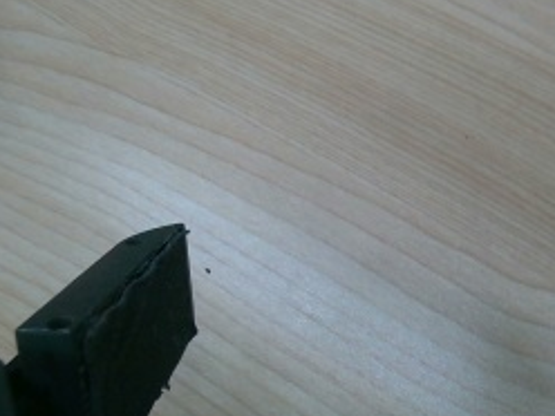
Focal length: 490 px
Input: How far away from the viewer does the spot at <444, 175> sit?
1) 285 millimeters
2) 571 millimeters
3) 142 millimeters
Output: 3) 142 millimeters
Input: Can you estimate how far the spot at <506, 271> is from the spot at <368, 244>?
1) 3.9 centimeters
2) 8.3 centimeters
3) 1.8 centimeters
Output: 1) 3.9 centimeters
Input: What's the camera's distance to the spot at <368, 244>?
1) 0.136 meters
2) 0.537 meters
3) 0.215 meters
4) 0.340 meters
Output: 1) 0.136 meters
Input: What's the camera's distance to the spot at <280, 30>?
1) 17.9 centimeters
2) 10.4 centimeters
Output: 1) 17.9 centimeters
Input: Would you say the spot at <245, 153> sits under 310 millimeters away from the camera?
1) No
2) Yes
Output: 2) Yes
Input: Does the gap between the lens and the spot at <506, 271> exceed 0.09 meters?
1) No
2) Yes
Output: 2) Yes
